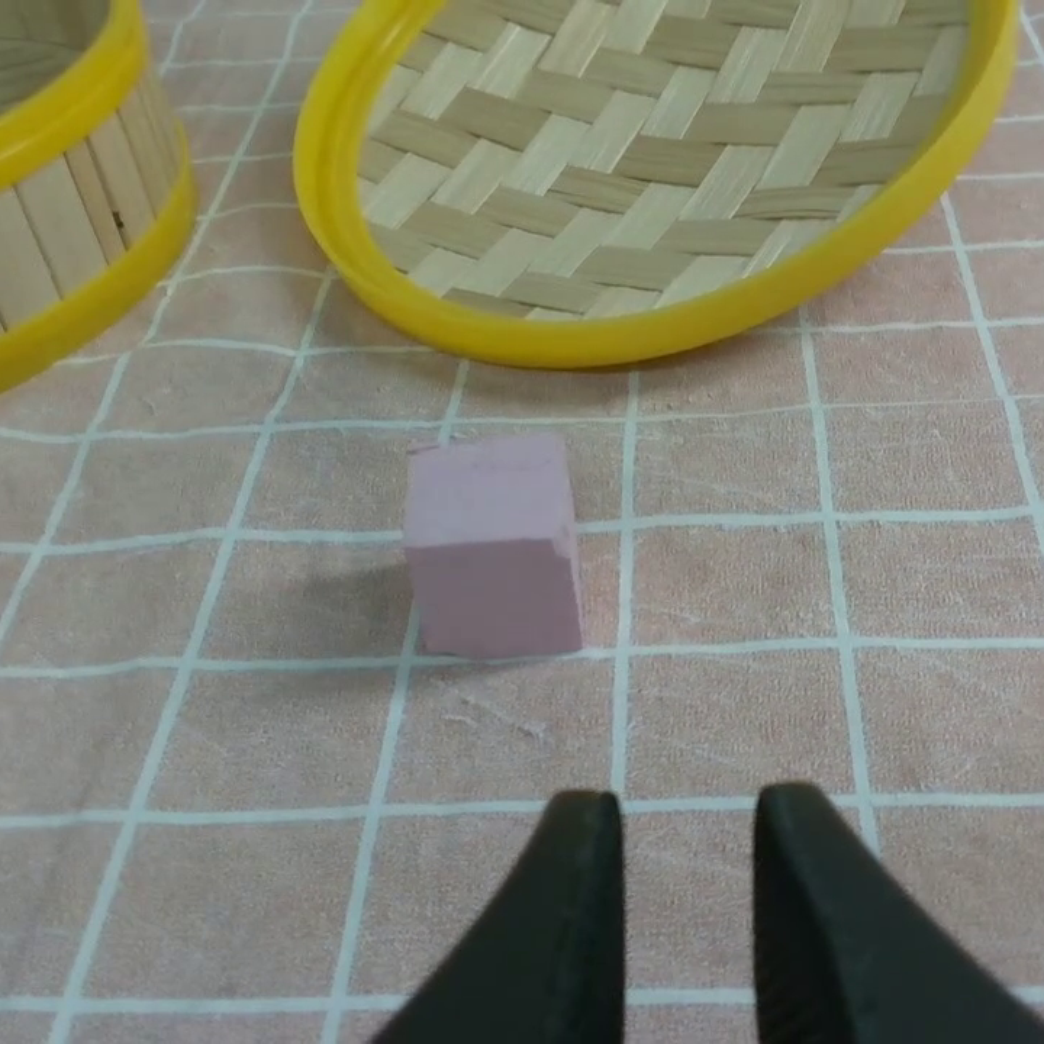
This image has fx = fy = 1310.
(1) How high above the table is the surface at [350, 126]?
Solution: Relative to the table, the height of the surface at [350, 126] is 0.8 inches.
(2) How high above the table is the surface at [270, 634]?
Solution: The surface at [270, 634] is 0.0 inches above the table.
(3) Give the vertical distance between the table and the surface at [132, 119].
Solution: The surface at [132, 119] is 1.8 inches above the table.
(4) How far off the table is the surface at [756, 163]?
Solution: Measured up from the table, the surface at [756, 163] is at 0.8 inches.
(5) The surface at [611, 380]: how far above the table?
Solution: Relative to the table, the height of the surface at [611, 380] is 0.0 inches.
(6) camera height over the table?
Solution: The camera is 8.6 inches above the table.
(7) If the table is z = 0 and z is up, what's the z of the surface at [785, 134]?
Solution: Relative to the table, the height of the surface at [785, 134] is 1.0 inches.
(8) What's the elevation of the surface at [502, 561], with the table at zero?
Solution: The surface at [502, 561] is 1.2 inches above the table.
